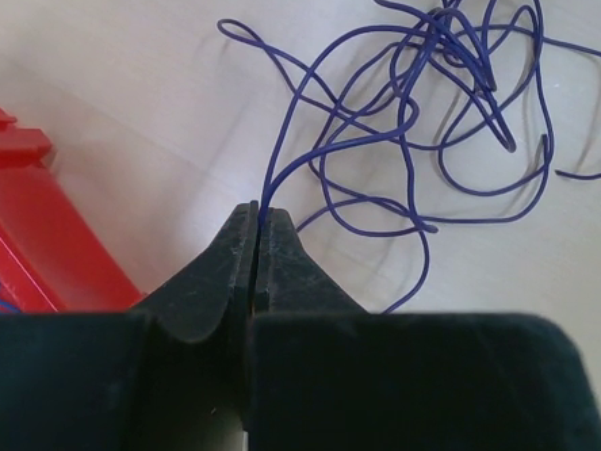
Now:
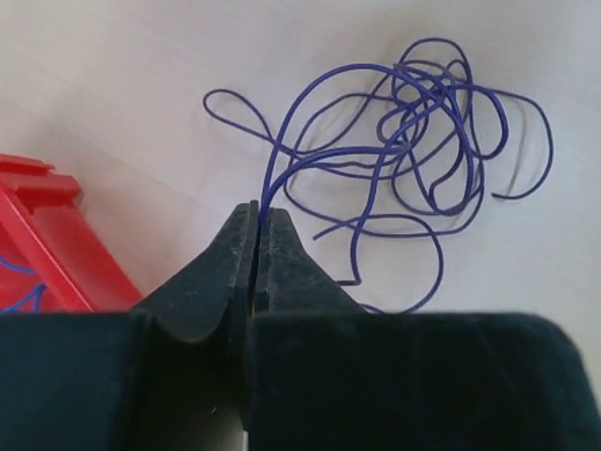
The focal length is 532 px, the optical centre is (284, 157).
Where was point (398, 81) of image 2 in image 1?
[454, 31]
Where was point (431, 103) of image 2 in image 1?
[490, 58]
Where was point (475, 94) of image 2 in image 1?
[545, 47]
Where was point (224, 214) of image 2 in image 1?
[229, 183]
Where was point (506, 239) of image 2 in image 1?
[569, 226]
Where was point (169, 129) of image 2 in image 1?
[164, 74]
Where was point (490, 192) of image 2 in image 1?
[554, 170]
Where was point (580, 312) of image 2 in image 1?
out of view
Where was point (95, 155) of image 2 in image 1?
[69, 103]
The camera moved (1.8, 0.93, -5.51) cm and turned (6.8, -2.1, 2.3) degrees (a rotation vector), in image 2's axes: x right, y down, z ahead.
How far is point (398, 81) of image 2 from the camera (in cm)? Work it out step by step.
Match in image 1: (454, 31)
Lens distortion: small
Corrected for the turn = (454, 31) rotated by (-6.8, 2.1, -2.3) degrees = (468, 88)
Parallax in x = 468 - 398 = 70 px
Pixels from centre = 468 - 284 = 184 px
Depth = (focal length * move right - pixels from centre * move ahead) / parallax = (532 * 1.8 - 184 * (-5.51)) / 70 = (957.6 - (-1013.84)) / 70 = 1971.44 / 70 = 28.2 cm
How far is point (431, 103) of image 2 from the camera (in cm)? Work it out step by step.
Match in image 1: (490, 58)
Lens distortion: small
Corrected for the turn = (490, 58) rotated by (-6.8, 2.1, -2.3) degrees = (506, 113)
Parallax in x = 506 - 431 = 75 px
Pixels from centre = 506 - 284 = 222 px
Depth = (focal length * move right - pixels from centre * move ahead) / parallax = (532 * 1.8 - 222 * (-5.51)) / 75 = (957.6 - (-1223.22)) / 75 = 2180.82 / 75 = 29.1 cm
